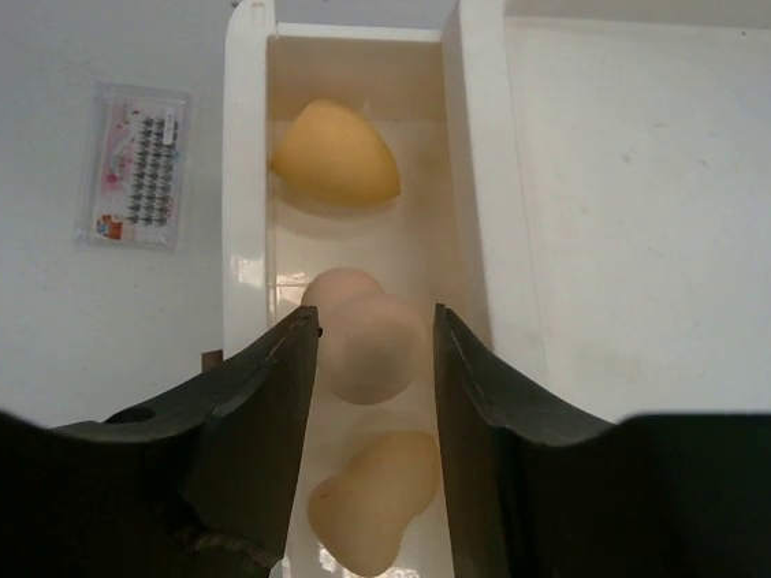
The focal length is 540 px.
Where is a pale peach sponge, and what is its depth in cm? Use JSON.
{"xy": [369, 503], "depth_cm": 19.3}
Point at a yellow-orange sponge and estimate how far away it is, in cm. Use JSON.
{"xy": [335, 155], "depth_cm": 20.8}
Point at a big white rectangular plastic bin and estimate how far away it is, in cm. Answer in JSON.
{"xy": [643, 196], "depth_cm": 18.7}
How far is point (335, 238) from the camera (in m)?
0.239
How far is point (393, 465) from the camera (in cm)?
20.4
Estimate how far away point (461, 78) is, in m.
0.174
